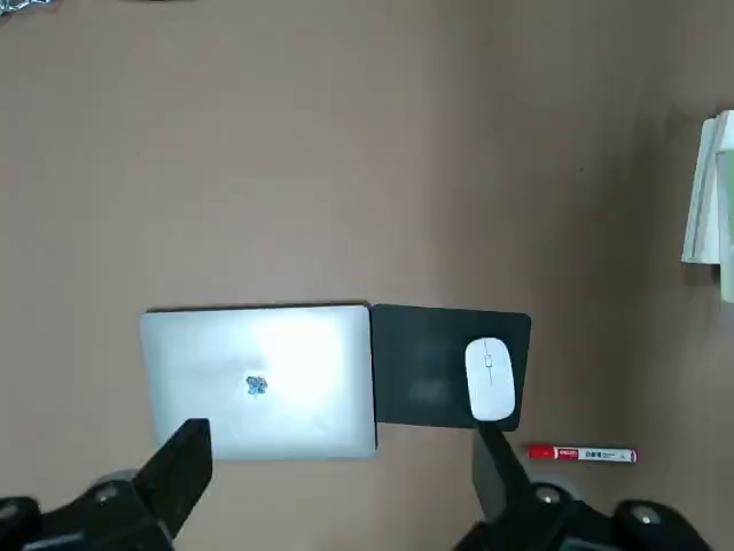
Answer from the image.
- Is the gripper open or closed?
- The gripper is open, with its two black fingers spread wide apart.
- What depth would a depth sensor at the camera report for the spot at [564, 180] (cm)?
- 55.0 centimetres.
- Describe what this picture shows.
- Seen from above, a closed silver laptop, a white mouse on a dark mouse pad and a red and white marker lie on a brownish surface, with black gripper fingers at the bottom and a partly visible stack of pale items at the right edge.
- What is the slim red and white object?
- It is a marker pen with a red cap.
